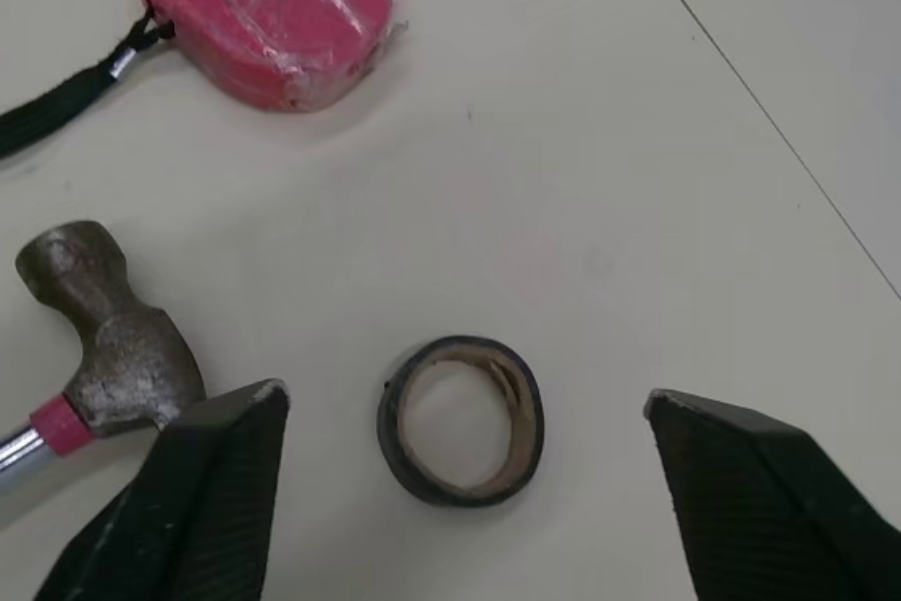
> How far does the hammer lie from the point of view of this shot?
13.0 cm
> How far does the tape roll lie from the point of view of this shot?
16.2 cm
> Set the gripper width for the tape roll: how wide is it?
4.1 cm
